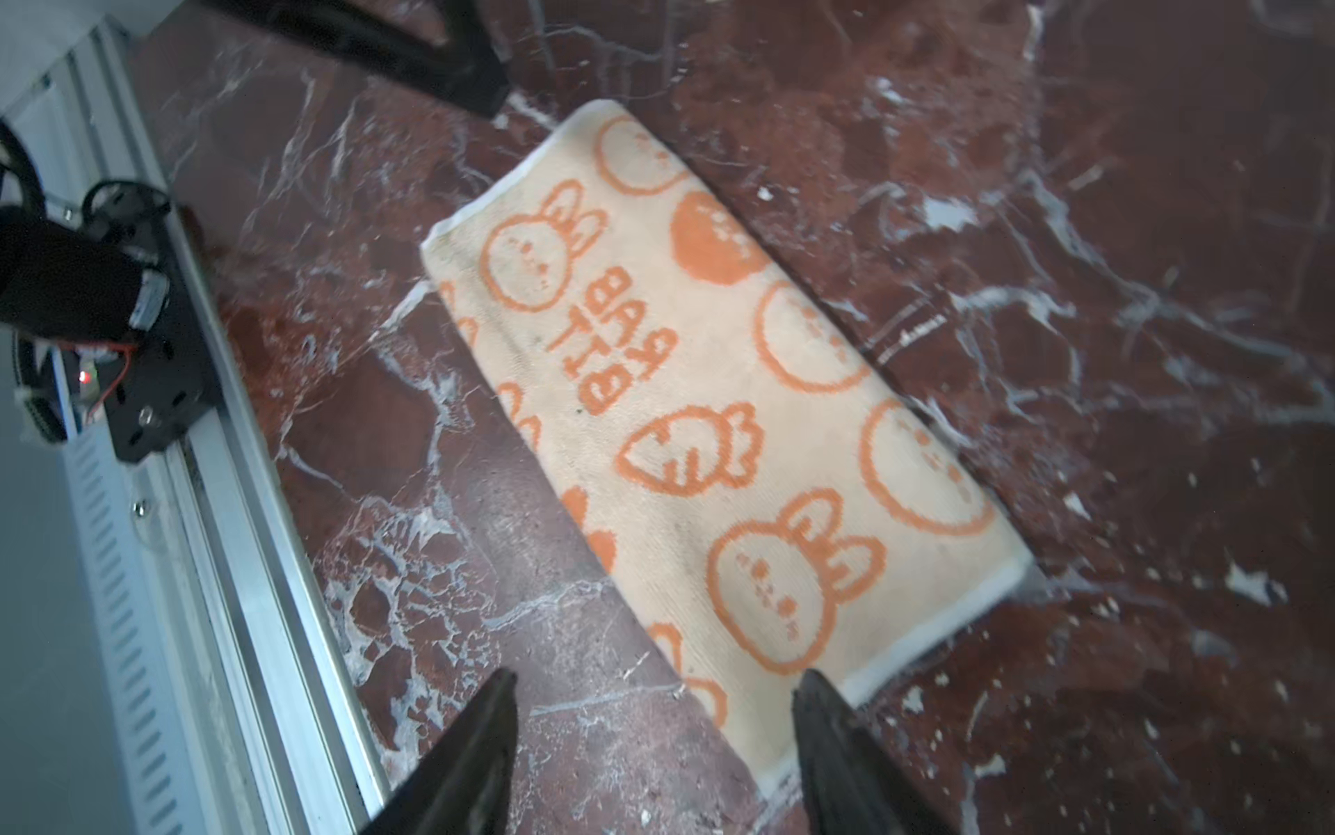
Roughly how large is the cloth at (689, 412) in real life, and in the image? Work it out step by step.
Real size: about 26.1 cm
Edges: (502, 180), (895, 668)
Size in the image = sqrt((895 - 502)^2 + (668 - 180)^2) = 627 px
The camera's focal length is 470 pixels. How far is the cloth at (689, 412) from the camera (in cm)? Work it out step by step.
Depth = focal length * real size / size in the image = 470 * 26.1 / 627 = 19.6 cm
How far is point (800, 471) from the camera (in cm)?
18.4
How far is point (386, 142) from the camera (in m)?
0.298
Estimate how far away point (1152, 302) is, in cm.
17.7
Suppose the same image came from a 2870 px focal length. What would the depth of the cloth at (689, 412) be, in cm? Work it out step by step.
Depth = focal length * real size / size in the image = 2870 * 26.1 / 627 = 119.5 cm
